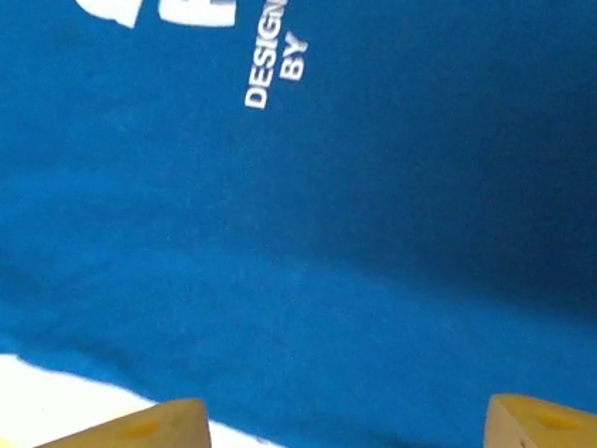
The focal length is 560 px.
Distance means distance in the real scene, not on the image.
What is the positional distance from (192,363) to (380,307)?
0.064 m

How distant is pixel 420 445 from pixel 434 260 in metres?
0.054

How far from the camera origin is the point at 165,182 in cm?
18.4

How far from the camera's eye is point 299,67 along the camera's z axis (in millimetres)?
171

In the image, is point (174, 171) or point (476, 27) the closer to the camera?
point (476, 27)

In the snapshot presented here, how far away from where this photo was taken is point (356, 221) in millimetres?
166

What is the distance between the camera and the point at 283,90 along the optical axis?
17.3 cm

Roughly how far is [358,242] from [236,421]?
69mm

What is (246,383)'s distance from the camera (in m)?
0.176

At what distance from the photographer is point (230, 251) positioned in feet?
0.582

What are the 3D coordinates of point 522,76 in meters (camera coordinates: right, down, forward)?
(0.064, -0.042, 0.152)

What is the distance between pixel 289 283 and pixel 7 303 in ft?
0.342

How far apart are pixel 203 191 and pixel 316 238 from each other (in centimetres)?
4.0

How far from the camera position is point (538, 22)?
0.494ft

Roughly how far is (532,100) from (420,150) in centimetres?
3.4

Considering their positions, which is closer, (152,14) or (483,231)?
(483,231)

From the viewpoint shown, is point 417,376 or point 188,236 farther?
point 188,236

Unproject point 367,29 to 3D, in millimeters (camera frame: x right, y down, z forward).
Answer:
(21, -59, 165)

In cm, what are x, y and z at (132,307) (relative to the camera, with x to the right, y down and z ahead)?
(-5.4, 2.8, 18.8)

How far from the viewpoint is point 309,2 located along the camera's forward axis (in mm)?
170

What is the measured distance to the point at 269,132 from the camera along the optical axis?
0.570 feet
